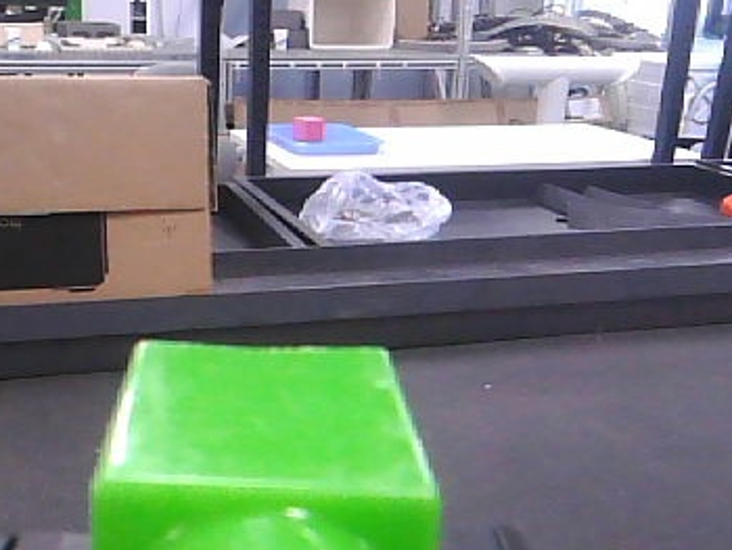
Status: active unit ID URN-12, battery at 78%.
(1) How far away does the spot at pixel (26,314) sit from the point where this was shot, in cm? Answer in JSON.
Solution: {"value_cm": 93.7}
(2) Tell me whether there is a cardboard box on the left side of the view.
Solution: Yes, a cardboard box is on the left side.
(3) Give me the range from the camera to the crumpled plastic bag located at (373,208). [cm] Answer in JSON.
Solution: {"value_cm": 183.5}
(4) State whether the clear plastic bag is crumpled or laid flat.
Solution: Crumpled
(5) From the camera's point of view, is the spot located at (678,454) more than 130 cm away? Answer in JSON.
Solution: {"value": false}
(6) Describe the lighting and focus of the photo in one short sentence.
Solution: The scene is brightly lit, but the image is somewhat soft and grainy.
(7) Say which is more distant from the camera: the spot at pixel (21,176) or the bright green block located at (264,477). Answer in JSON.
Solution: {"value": "spot at pixel (21,176)"}
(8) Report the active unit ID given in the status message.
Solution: URN-12
